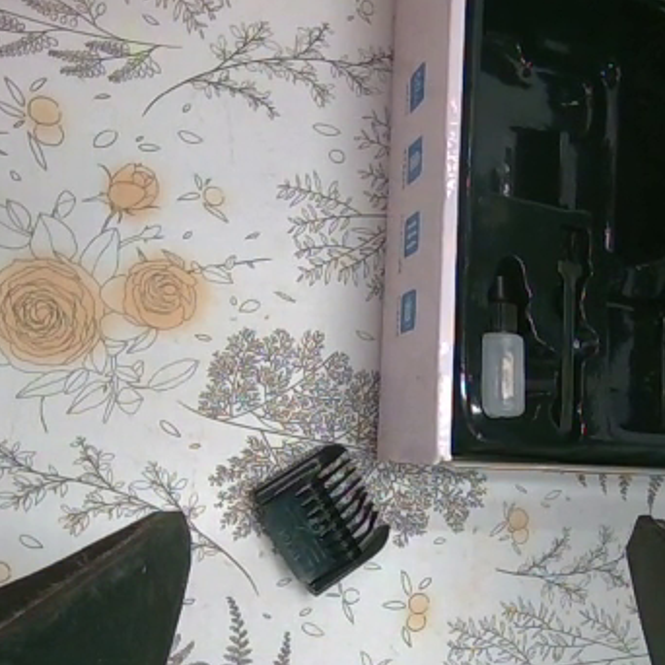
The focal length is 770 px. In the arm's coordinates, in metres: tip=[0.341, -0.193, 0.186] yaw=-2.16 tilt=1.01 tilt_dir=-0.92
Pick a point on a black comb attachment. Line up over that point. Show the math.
Black comb attachment: pixel (317, 512)
Going straight down, the gripper lands at: (221, 508)
Gap right in the image ≈ 0.036 m
Gap up in the image ≈ -0.001 m
Image right, in the arm's axes = (cos(yaw), sin(yaw)) = (cos(-2.16), sin(-2.16)) = (-0.556, -0.831)
Image up, in the arm's axes = (-sin(yaw), cos(yaw)) = (0.831, -0.556)
Move = gap right × image right + gap up × image up = 0.036 × (-0.556, -0.831) + (-0.001) × (0.831, -0.556) = (-0.021, -0.029) m
New position = tip + move = (0.341, -0.193) + (-0.021, -0.029) = (0.320, -0.222) m
Distance to move = √((-0.021)² + (-0.029)²) = 0.036 m
Lined up already (within 0.02 m)? 0.036 ≥ 0.02, so no
